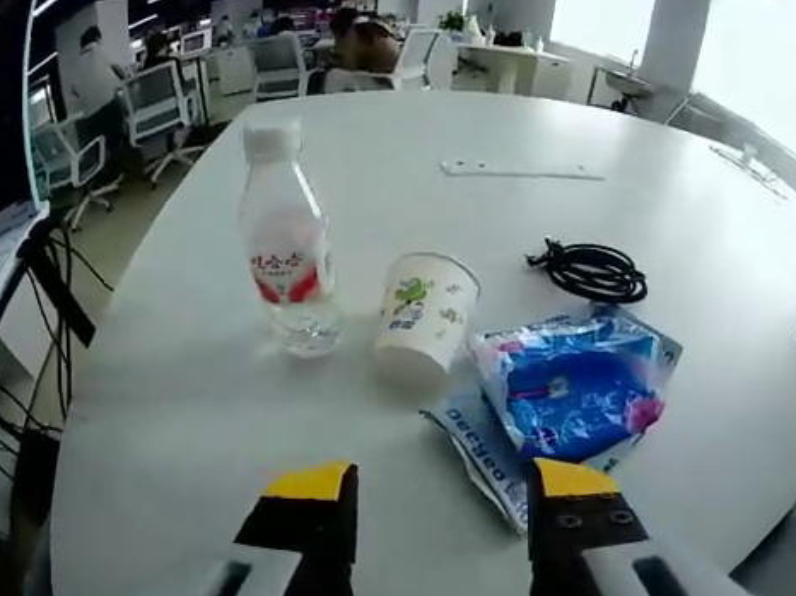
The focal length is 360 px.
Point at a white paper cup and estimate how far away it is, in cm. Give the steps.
Position in the image: (429, 298)
Endpoints: (404, 383), (441, 255)
Size in the image = √((441 − 404)² + (383 − 255)²) = 133 px
True size ≈ 9.6 cm
Depth = focal length × true size / size in the image = 360 × 9.6 / 133 = 26.0 cm
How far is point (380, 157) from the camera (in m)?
0.535
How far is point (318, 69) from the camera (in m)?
2.097
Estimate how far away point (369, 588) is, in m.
0.158
